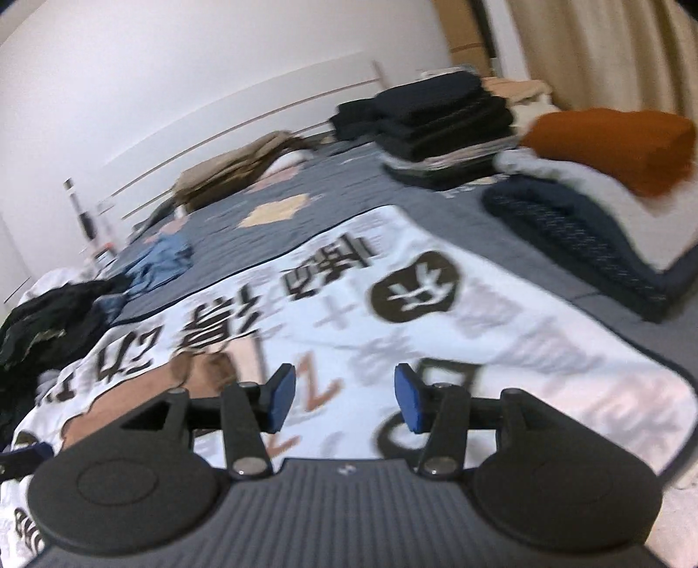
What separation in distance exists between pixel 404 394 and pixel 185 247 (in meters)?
0.93

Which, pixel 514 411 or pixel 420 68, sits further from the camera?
pixel 420 68

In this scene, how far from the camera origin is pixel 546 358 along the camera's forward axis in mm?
224

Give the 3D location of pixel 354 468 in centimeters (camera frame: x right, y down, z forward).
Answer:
(0.2, 3.5, 5.8)

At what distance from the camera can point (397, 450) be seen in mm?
215

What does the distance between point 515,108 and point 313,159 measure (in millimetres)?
953

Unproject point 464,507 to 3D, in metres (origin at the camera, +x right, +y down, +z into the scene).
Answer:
(0.021, 0.038, 0.045)

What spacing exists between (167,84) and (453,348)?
198.3 cm

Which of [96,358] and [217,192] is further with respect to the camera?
[217,192]

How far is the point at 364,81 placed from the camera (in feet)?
5.11

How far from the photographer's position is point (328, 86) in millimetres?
1533

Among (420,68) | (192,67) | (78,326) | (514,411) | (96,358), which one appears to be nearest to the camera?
(514,411)

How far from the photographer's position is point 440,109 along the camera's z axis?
55.8 cm

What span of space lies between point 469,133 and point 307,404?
59.9 cm

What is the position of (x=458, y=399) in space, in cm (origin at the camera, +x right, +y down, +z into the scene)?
(3.1, 2.9, 8.4)

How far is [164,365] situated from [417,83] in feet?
2.42

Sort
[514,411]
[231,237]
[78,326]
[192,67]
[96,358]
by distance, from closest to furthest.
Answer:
[514,411], [96,358], [78,326], [231,237], [192,67]

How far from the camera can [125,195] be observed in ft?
5.11

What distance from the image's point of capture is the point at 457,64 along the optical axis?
1492 mm

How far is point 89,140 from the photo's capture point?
1.37 meters

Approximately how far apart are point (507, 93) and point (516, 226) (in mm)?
1159

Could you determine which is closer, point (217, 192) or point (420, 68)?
point (217, 192)

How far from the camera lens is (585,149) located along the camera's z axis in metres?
0.26
